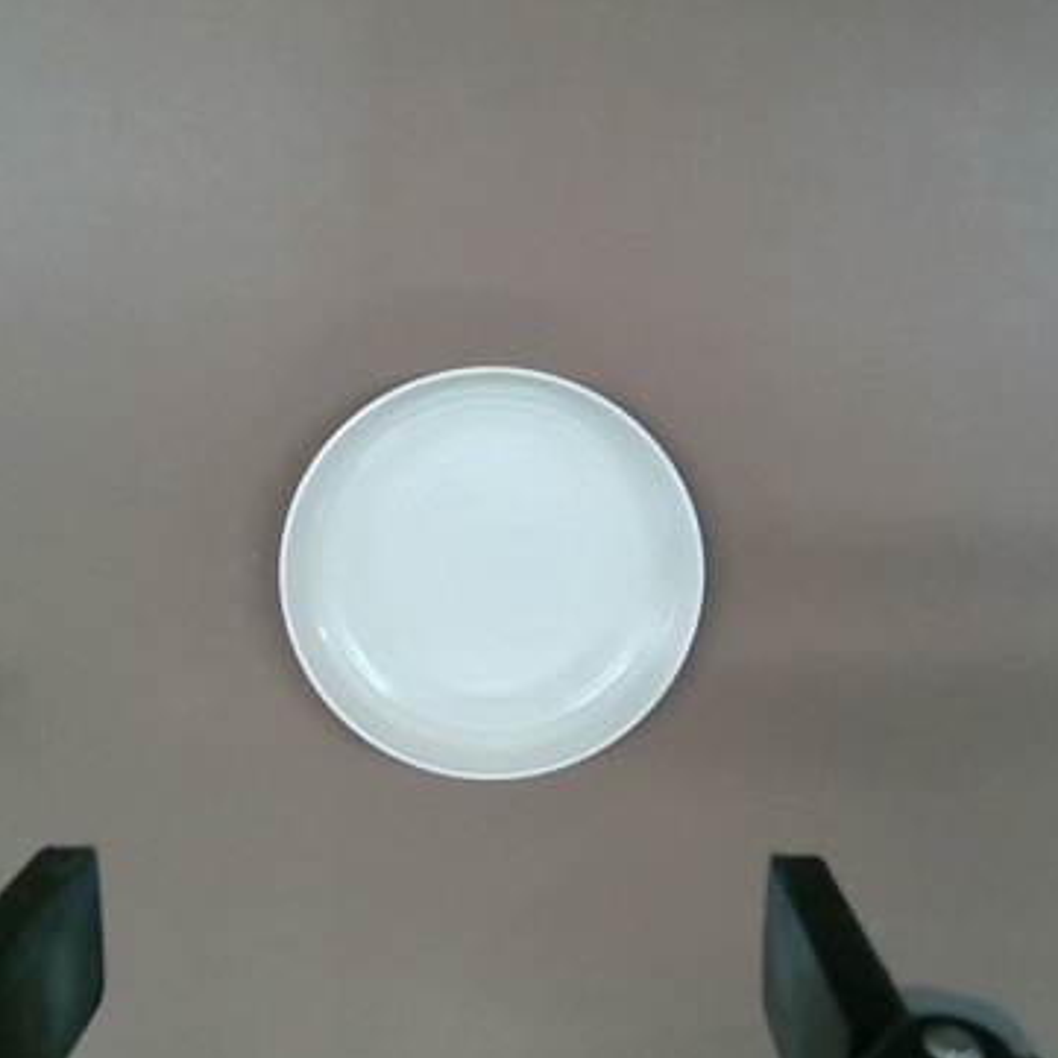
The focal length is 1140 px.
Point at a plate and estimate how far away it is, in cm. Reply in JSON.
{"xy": [493, 558], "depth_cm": 54.8}
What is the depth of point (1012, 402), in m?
0.546
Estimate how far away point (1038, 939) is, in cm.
58.7
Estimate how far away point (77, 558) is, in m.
0.549
